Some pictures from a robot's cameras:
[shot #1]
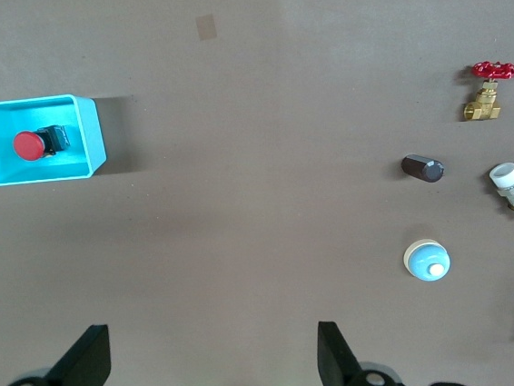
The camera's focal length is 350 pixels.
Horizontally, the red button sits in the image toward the left.
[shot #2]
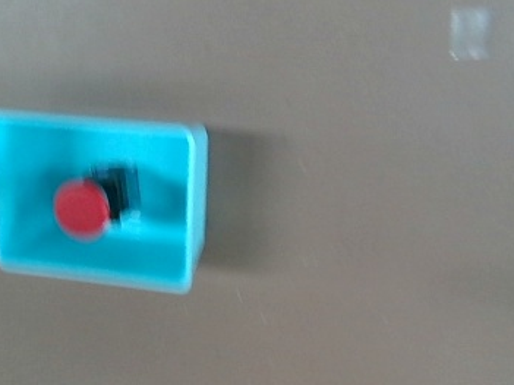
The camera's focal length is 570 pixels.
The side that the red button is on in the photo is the left.
